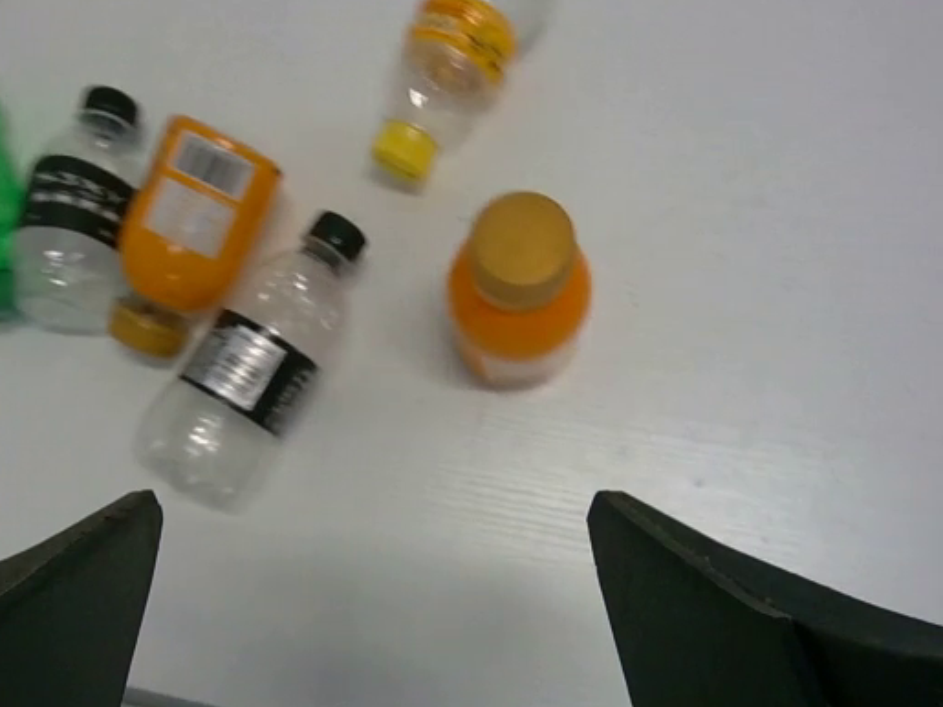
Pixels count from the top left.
[request] Should the camera swing right or left to carry the orange bottle seen at <191, 229> away from the centre of the view?
[reply] right
[request] Would a person facing the camera need to reach to their left to get the orange bottle seen at <191, 229>?
[reply] no
